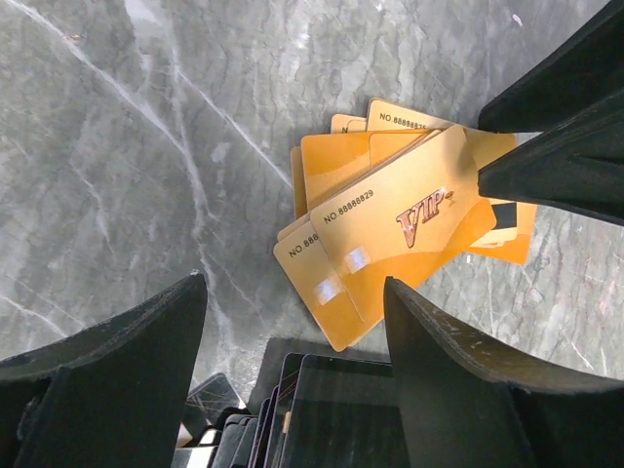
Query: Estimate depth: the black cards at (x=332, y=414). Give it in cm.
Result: 17.8
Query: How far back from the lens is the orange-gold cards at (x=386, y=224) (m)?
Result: 0.179
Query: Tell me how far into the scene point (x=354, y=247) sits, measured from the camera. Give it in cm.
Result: 17.4
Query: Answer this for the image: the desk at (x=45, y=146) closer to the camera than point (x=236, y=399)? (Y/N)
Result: Y.
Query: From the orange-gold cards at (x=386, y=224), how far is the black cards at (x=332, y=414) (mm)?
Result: 84
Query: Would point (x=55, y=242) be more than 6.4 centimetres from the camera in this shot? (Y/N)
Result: Y.
